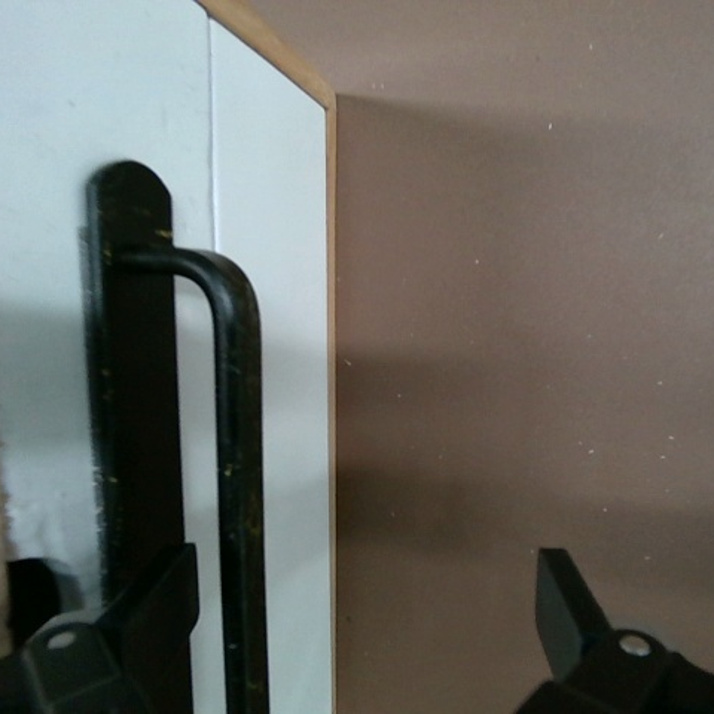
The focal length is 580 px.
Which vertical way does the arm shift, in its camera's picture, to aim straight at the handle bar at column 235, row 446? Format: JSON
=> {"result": "up"}
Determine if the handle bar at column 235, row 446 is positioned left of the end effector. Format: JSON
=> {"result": true}
